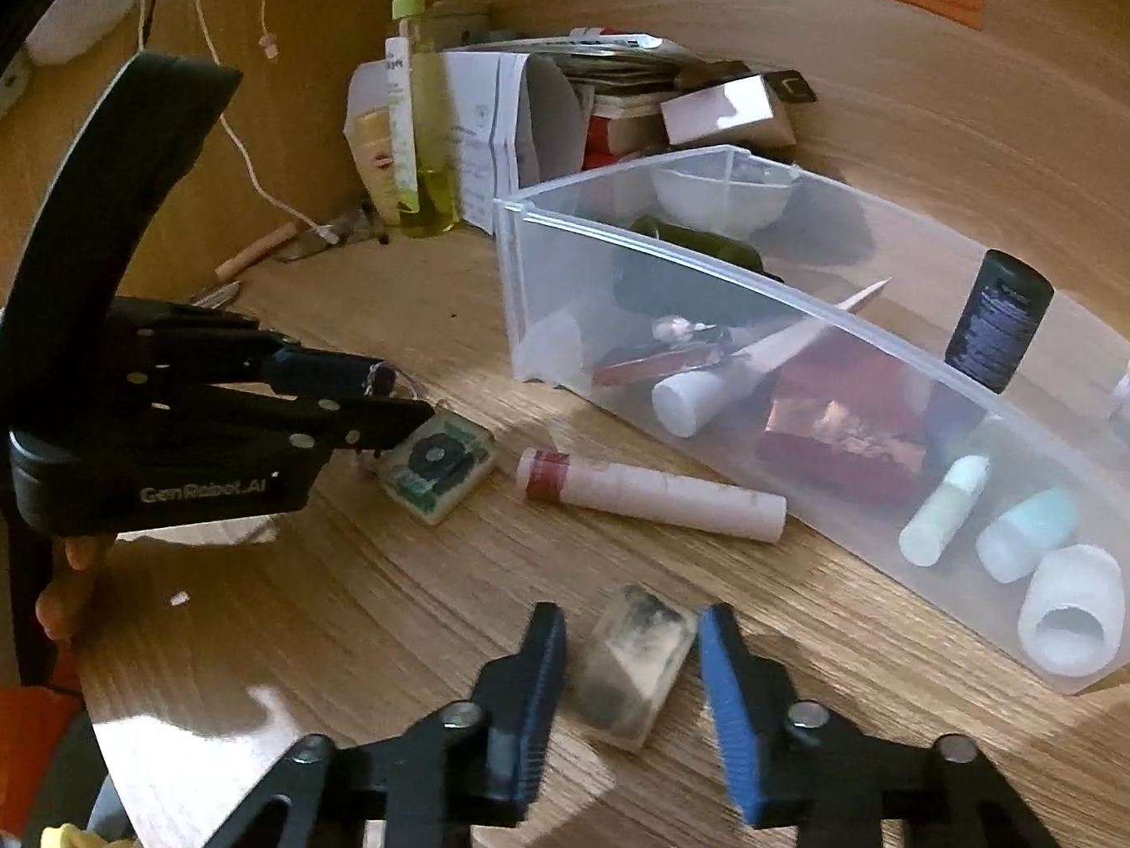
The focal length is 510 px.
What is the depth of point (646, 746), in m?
0.114
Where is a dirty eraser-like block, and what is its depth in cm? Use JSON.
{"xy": [634, 677], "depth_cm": 11.5}
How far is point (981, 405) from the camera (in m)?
0.092
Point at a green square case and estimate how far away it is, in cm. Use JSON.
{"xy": [438, 464], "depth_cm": 15.6}
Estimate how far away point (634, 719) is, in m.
0.110
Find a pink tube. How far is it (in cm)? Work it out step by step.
Pixel: (655, 489)
Edge pixels: (515, 469), (784, 521)
Apparent size = sqrt((784 - 515)**2 + (521 - 469)**2) = 274 px
Actual size ~ 8.4 cm
Distance from the camera = focal length * actual size / apparent size = 510 * 8.4 / 274 = 15.6 cm
